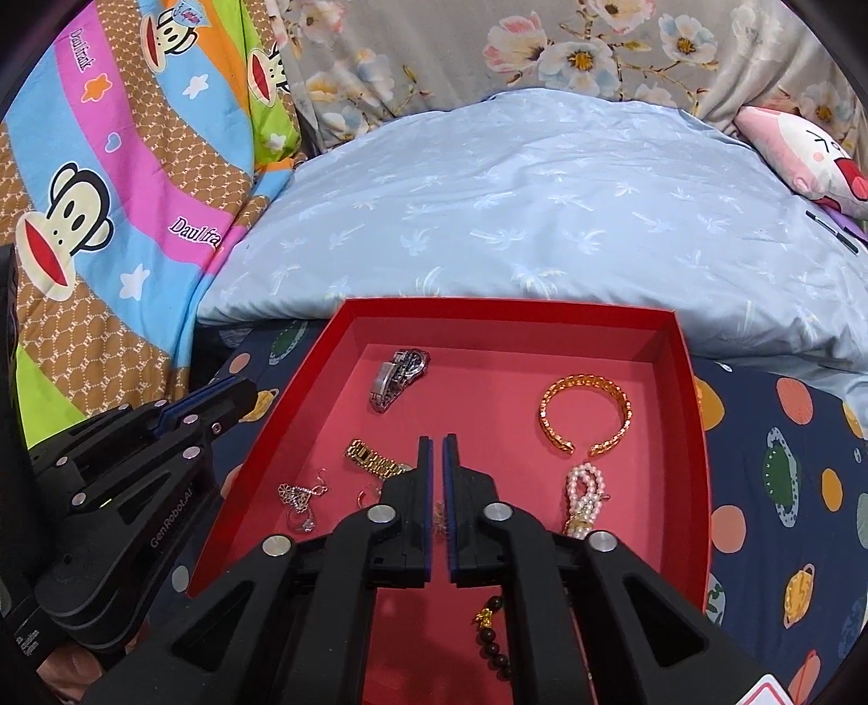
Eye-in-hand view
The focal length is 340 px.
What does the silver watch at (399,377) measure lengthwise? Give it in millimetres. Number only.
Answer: 54
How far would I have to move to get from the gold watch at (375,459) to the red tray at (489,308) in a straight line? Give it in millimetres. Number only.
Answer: 123
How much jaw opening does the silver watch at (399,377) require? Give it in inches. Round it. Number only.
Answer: 1
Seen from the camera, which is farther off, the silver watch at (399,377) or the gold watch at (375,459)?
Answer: silver watch
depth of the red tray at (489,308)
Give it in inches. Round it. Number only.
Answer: 9
